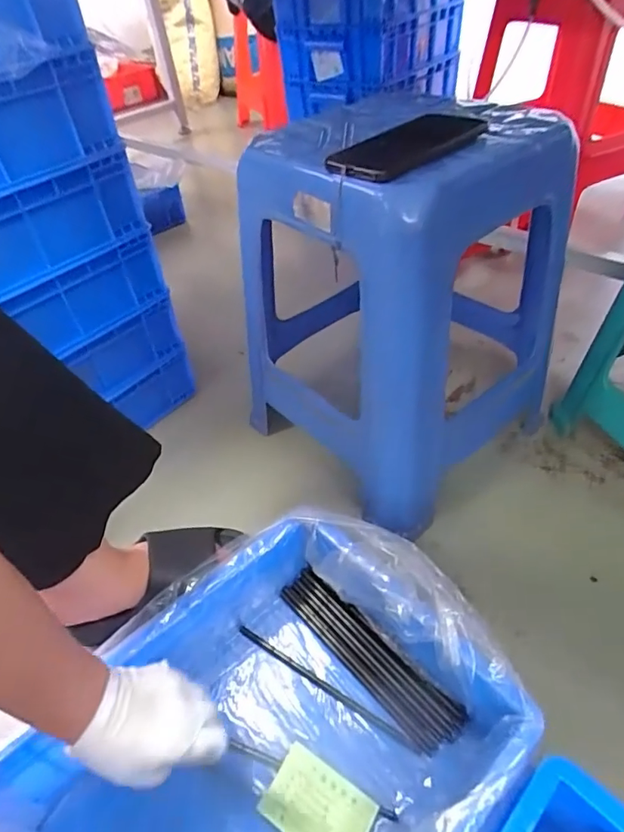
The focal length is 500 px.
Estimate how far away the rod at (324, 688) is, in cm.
53.3
